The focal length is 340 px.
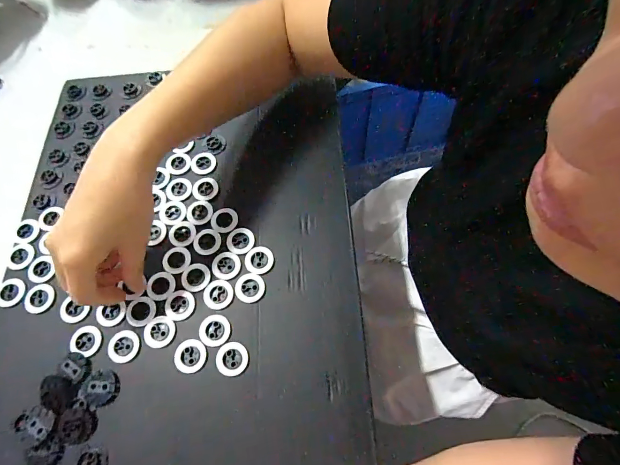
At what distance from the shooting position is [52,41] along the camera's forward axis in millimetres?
481

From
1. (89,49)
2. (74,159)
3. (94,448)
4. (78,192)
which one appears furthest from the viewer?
(89,49)

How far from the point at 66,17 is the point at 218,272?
1.573 ft

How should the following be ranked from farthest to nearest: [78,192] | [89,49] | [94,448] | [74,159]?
[89,49], [74,159], [94,448], [78,192]

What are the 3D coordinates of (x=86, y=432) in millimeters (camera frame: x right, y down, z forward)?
(-187, 168, 288)

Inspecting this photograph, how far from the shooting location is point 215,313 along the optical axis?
32.6 centimetres

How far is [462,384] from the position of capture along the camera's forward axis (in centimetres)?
46.7

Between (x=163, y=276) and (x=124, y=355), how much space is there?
7.8cm

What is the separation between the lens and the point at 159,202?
14.72 inches

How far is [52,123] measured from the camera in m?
0.42

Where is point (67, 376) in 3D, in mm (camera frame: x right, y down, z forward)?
(-217, 129, 306)

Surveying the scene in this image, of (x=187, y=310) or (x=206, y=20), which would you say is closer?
(x=187, y=310)

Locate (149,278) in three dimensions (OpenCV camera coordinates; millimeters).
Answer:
(-159, 46, 339)

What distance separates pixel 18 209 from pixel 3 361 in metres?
0.16

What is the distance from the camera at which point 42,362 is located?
31.2cm

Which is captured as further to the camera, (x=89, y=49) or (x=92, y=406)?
(x=89, y=49)

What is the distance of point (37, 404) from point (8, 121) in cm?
34.8

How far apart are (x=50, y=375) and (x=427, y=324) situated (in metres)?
0.43

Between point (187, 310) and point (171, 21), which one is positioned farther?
point (171, 21)

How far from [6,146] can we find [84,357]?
0.942 ft

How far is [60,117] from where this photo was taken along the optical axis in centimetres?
42.1

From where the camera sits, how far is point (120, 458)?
0.28 metres

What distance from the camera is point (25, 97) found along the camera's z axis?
0.45m
